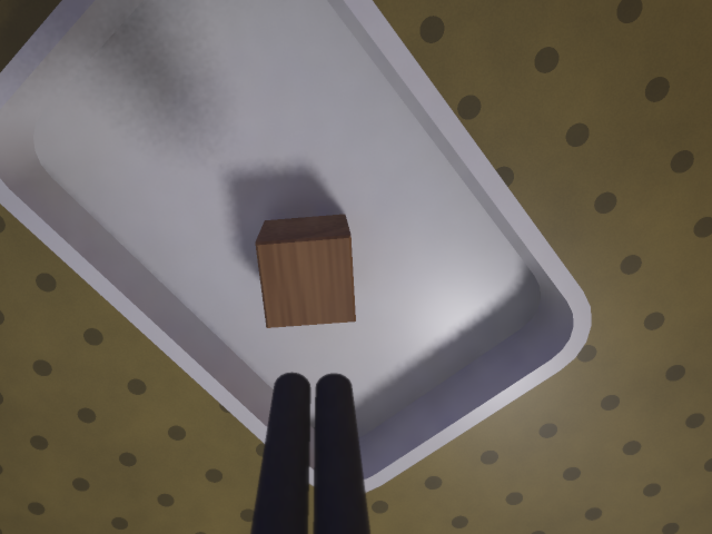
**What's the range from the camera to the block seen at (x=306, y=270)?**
16.3 centimeters

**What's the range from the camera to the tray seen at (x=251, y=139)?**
17.9 centimeters

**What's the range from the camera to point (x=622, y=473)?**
25.5 centimeters

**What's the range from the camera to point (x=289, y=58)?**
17.0 centimeters

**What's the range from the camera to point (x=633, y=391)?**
23.8 centimeters

